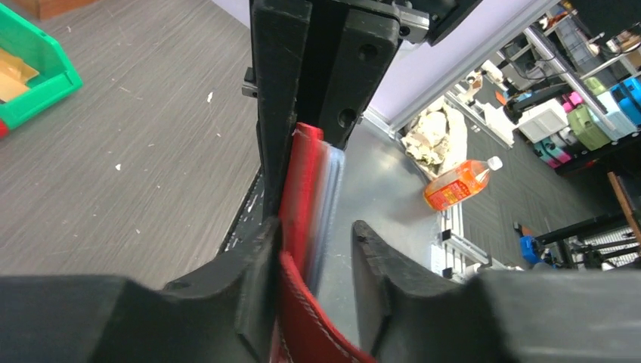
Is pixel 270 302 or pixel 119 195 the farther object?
pixel 119 195

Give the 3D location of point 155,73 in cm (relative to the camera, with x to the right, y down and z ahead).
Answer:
(-30.7, -20.5, 60.5)

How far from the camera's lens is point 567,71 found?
84.6 centimetres

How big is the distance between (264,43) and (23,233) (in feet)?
1.45

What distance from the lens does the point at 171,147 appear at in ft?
1.82

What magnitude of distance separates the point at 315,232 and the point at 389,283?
2.69 inches

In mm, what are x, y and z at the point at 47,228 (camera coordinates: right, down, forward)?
(-343, 56, 407)

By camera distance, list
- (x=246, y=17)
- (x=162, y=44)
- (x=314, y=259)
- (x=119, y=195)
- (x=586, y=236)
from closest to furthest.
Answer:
(x=314, y=259) < (x=119, y=195) < (x=162, y=44) < (x=246, y=17) < (x=586, y=236)

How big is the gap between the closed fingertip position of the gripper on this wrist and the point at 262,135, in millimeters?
50

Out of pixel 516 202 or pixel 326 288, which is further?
pixel 516 202

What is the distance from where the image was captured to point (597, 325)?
0.101ft

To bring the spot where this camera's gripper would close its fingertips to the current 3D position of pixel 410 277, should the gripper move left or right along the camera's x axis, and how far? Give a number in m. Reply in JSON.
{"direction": "right", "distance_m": 0.024}

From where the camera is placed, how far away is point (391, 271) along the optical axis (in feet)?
0.27

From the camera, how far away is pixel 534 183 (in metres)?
3.89

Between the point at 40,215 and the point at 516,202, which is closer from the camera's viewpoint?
the point at 40,215

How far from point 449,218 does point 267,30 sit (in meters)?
0.89

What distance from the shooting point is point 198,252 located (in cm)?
49.9

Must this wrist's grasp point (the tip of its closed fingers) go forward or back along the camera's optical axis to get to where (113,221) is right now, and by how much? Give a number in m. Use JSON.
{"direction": "forward", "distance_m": 0.303}

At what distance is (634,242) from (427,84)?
3.29 m

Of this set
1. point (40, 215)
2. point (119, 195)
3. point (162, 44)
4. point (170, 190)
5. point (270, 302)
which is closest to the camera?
point (270, 302)

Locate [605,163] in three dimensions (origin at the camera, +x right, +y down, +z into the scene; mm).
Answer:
(3863, -272, 4378)

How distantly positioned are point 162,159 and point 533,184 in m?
4.33

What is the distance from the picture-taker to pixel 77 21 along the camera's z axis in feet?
1.85

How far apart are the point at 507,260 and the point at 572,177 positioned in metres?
3.23

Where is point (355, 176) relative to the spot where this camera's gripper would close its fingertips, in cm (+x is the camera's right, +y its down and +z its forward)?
(8.8, -3.5, 63.8)

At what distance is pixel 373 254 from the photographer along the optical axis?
97 mm

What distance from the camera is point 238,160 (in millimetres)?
619
